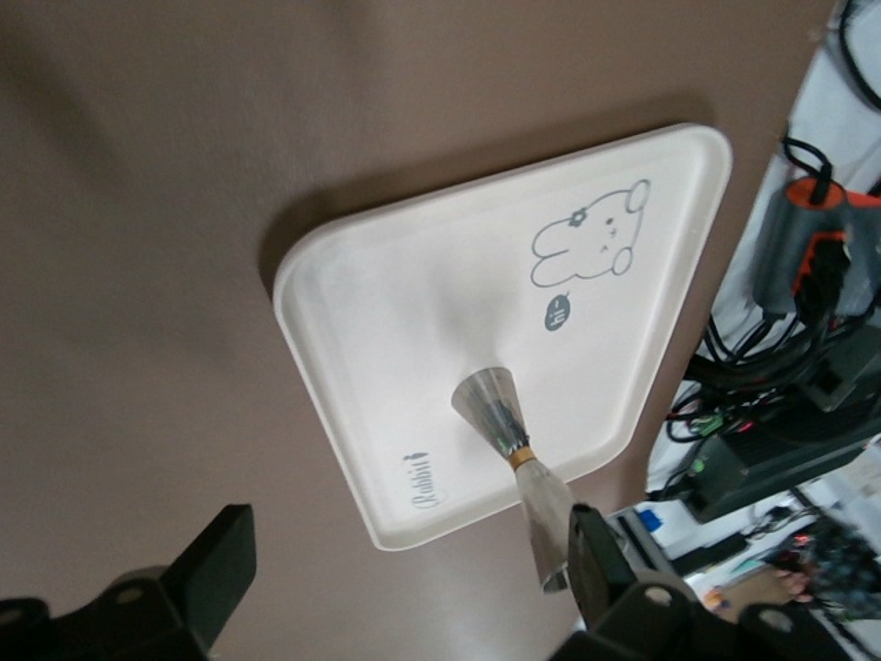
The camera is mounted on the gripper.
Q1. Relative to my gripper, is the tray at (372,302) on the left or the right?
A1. Left

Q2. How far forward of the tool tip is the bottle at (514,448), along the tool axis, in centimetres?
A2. 12.3cm

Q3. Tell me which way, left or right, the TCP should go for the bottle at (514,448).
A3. Right

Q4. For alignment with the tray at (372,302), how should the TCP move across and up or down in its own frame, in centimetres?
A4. Left: 2.2cm, then up: 7.1cm

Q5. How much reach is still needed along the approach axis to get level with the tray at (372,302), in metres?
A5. 0.081m

